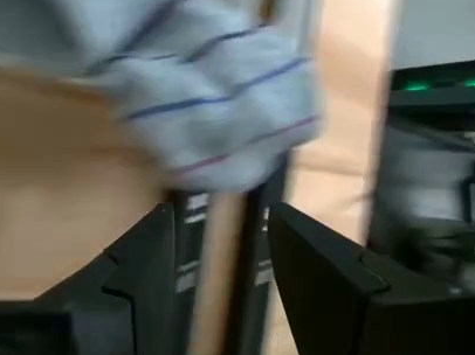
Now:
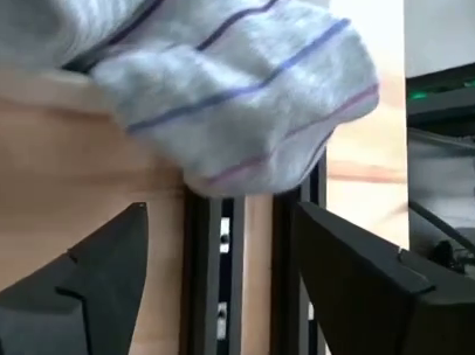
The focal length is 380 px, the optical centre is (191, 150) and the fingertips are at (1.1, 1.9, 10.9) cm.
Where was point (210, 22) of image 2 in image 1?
[197, 40]
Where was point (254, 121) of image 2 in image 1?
[220, 126]
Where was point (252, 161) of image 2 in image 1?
[218, 158]
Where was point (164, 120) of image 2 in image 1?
[149, 117]
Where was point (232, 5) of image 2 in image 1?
[216, 29]
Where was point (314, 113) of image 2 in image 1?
[269, 126]
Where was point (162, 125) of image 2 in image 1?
[147, 120]
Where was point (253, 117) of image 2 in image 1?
[219, 123]
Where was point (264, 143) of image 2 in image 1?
[228, 145]
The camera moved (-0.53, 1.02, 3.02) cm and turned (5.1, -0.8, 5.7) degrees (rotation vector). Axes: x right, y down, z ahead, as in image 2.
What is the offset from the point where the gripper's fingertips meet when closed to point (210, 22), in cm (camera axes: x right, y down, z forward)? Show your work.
Same point in image 1: (197, 40)
Lens distortion: small
Corrected for the turn = (197, 40) rotated by (-5.1, 0.8, -5.7) degrees = (193, 75)
Disparity in y = 75 − 22 = 53 px
Pixels from centre = 75 − 150 = -75 px
Depth = (focal length × move down − pixels from centre × move ahead) ÷ disparity = (380 × 1.02 − (-75) × 3.02) ÷ 53 = (387.6 − (-226.5)) ÷ 53 = 614.1 ÷ 53 = 11.6 cm
Right of the camera = (x − centre x) × depth ÷ focal length = (210 − 191) × 11.6 ÷ 380 = 0.6 cm
Down from the camera = (y − centre y) × depth ÷ focal length = (22 − 150) × 11.6 ÷ 380 = -3.9 cm
Offset = (right, down, depth) − fingertips = (0.6, -3.9, 11.6) − (1.1, 1.9, 10.9) = (-0.5, -5.8, 0.7) cm
Between the fingers? no
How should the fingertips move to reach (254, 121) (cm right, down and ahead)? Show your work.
Same point in image 1: (220, 126)
Lens distortion: small
Corrected for the turn = (220, 126) rotated by (-5.1, 0.8, -5.7) degrees = (224, 157)
Disparity in y = 157 − 121 = 36 px
Pixels from centre = 157 − 150 = 7 px
Depth = (focal length × move down − pixels from centre × move ahead) ÷ disparity = (380 × 1.02 − 7 × 3.02) ÷ 36 = (387.6 − 21.14) ÷ 36 = 366.46 ÷ 36 = 10.2 cm
Right of the camera = (x − centre x) × depth ÷ focal length = (254 − 191) × 10.2 ÷ 380 = 1.7 cm
Down from the camera = (y − centre y) × depth ÷ focal length = (121 − 150) × 10.2 ÷ 380 = -0.8 cm
Offset = (right, down, depth) − fingertips = (1.7, -0.8, 10.2) − (1.1, 1.9, 10.9) = (0.6, -2.7, -0.7) cm
Between the fingers? no
